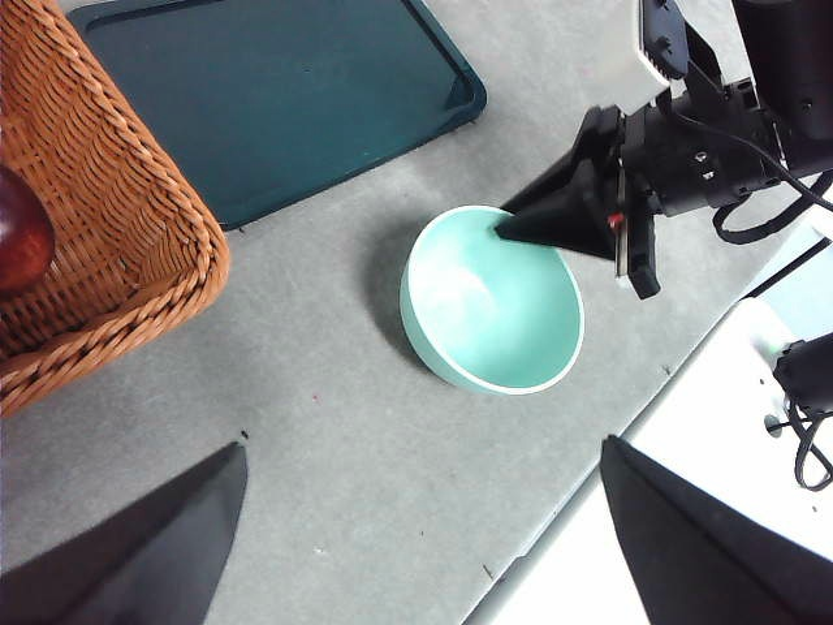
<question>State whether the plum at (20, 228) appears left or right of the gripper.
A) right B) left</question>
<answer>B)</answer>
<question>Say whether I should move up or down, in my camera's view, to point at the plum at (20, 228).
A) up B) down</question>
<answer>A)</answer>
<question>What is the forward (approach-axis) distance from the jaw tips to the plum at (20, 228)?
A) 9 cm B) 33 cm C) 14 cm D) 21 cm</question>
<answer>C)</answer>
